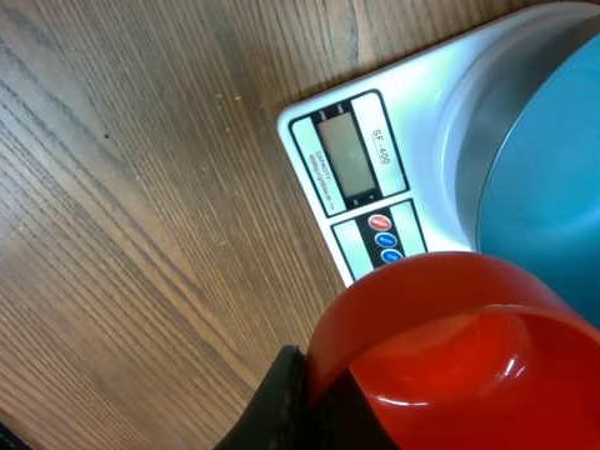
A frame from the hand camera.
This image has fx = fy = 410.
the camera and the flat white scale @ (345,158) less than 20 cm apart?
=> no
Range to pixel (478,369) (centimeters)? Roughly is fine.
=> 11 cm
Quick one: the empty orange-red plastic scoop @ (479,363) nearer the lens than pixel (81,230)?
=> yes
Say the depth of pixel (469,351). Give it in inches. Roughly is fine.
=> 4 in
